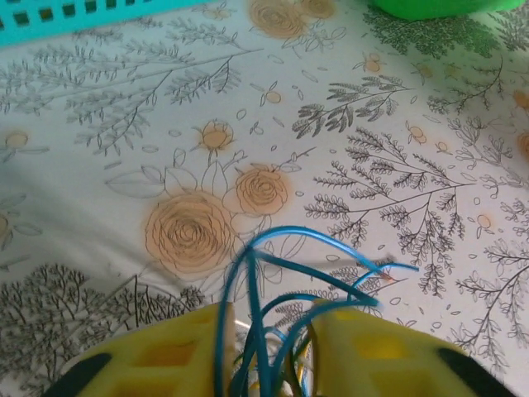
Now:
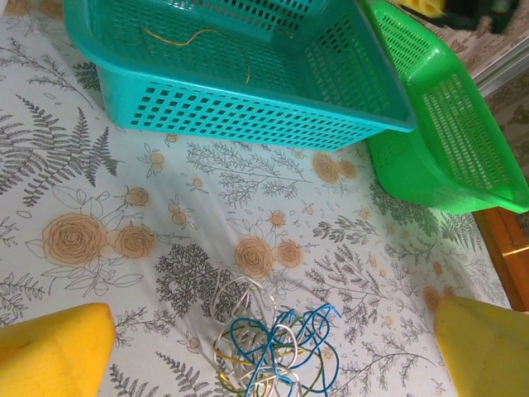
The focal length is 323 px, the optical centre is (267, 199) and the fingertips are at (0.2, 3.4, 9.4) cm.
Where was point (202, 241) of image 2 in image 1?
[61, 252]
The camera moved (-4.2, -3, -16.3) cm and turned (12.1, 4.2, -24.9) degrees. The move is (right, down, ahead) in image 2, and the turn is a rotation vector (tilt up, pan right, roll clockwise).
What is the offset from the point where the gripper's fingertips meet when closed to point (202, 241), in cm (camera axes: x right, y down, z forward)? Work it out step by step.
In image 1: (61, 252)
Lens distortion: small
Without the rotation = (61, 252) rotated by (-12.1, -4.2, 24.9) degrees = (1, 221)
Parallax in x = 1 - 202 = -201 px
Pixels from centre = 1 - 267 = -266 px
Depth = (focal length * move right - pixels from centre * move ahead) / parallax = (323 * (-4.2) - (-266) * (-16.3)) / (-201) = (-1356.6 - 4335.8) / (-201) = -5692.4 / (-201) = 28.3 cm
Right of the camera = (x - centre x) * depth / focal length = (202 - 267) * 28.3 / 323 = -5.7 cm
Down from the camera = (y - centre y) * depth / focal length = (241 - 199) * 28.3 / 323 = 3.7 cm
From the fingertips = (right, down, depth) - fingertips = (-5.7, 3.7, 28.3) - (0.2, 3.4, 9.4) = (-5.9, 0.3, 18.9) cm
Would closing now pinch that exact spot? no
